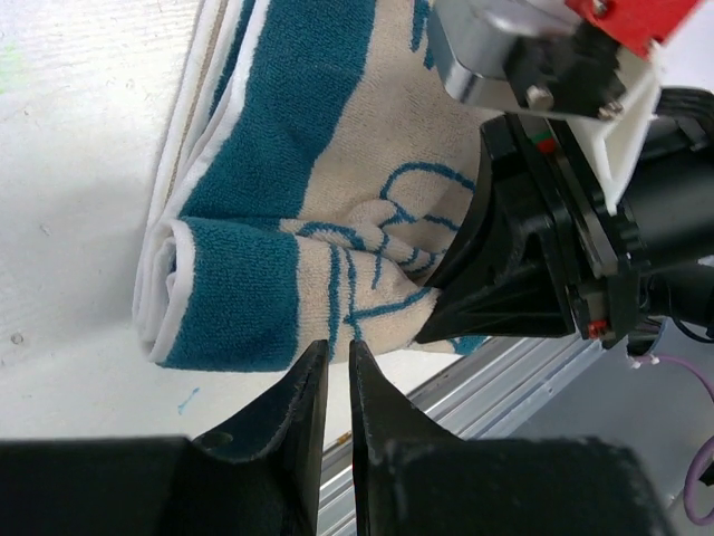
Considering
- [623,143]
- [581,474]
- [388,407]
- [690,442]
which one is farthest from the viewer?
[690,442]

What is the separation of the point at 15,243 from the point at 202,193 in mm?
72

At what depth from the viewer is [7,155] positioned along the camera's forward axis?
0.16m

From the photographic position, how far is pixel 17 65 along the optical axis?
0.15 metres

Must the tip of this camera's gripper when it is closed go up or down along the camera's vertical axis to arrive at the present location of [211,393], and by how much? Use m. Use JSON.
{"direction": "down", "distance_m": 0.040}

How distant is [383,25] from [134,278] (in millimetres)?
161

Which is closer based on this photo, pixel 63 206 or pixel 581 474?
pixel 581 474

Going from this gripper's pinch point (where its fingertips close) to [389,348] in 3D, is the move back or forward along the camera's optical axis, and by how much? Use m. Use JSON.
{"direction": "forward", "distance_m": 0.062}

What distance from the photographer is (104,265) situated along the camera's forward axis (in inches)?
7.27

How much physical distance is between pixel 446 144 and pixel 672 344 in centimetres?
52.0

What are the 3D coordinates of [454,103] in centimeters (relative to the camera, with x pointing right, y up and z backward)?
(4.8, 9.0, -23.2)

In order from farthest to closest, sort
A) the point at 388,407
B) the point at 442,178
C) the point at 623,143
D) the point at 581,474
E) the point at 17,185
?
the point at 442,178
the point at 17,185
the point at 623,143
the point at 388,407
the point at 581,474

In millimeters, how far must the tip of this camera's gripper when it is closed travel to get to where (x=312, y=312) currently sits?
24

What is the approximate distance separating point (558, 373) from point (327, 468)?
0.25 metres

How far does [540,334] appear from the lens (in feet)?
0.69

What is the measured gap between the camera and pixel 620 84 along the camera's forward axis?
0.329ft

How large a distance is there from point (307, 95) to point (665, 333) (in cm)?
56.6

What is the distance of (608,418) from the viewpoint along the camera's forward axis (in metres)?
0.52

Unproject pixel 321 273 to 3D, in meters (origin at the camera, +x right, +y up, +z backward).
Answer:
(-0.017, -0.001, -0.170)

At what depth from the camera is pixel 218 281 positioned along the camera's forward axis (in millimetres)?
139

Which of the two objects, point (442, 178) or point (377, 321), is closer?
point (377, 321)

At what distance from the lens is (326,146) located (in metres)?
0.21

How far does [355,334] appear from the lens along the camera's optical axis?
0.19 metres

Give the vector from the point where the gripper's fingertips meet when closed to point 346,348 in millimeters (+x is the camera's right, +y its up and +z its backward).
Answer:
(0, -10, -43)

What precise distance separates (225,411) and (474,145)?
0.665 feet

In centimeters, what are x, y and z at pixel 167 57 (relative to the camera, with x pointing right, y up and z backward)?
(-8.1, 8.9, -17.8)

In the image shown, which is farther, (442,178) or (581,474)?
(442,178)
